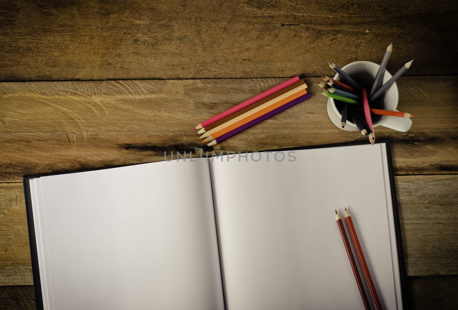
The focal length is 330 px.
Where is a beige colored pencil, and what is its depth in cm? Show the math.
Location: (254, 110)
Opposite edges: (199, 137), (306, 84)
Size in pixels = √((306 − 199)² + (137 − 84)²) = 119 px
True size ≈ 17.6 cm
Distance from the camera = focal length × true size ÷ size in pixels = 330 × 17.6 ÷ 119 = 48.8 cm
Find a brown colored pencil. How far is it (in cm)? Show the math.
Location: (252, 106)
Opposite edges: (199, 132), (303, 80)
Size in pixels = √((303 − 199)² + (132 − 80)²) = 116 px
True size ≈ 17.6 cm
Distance from the camera = focal length × true size ÷ size in pixels = 330 × 17.6 ÷ 116 = 50.1 cm
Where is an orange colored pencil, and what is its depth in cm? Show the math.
Location: (254, 116)
Opposite edges: (202, 141), (306, 90)
Size in pixels = √((306 − 202)² + (141 − 90)²) = 116 px
True size ≈ 17.3 cm
Distance from the camera = focal length × true size ÷ size in pixels = 330 × 17.3 ÷ 116 = 49.2 cm
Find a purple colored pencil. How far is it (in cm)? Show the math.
Location: (259, 119)
Opposite edges: (207, 145), (309, 94)
Size in pixels = √((309 − 207)² + (145 − 94)²) = 114 px
True size ≈ 17.2 cm
Distance from the camera = focal length × true size ÷ size in pixels = 330 × 17.2 ÷ 114 = 49.8 cm
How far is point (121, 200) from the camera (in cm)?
48.2
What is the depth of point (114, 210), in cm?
48.4
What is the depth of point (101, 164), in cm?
50.5
